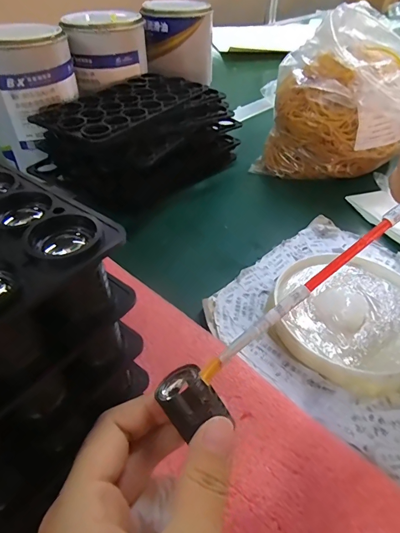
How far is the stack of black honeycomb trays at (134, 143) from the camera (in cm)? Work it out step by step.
Edge pixels: (58, 173), (225, 97)
Real size ≈ 22.1 cm
Apparent size = √((225 - 58)² + (173 - 97)²) = 183 px
Focal length ≈ 360 px
Distance = focal length × real size / apparent size = 360 × 22.1 / 183 = 43.5 cm
